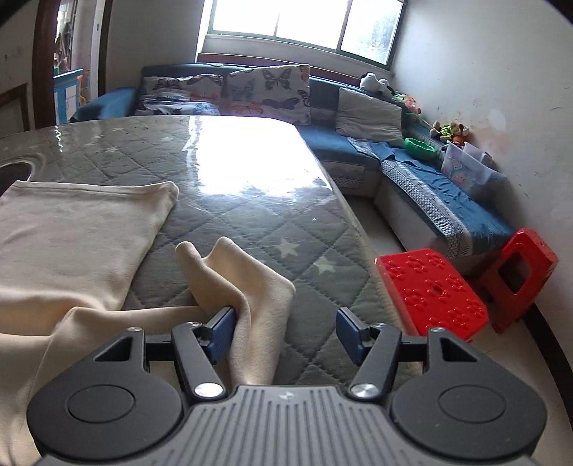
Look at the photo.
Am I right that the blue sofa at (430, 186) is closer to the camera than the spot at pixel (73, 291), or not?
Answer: No
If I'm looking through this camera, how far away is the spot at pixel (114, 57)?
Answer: Depth: 134.6 centimeters.
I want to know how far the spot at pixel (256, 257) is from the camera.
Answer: The depth is 22.6 centimeters.
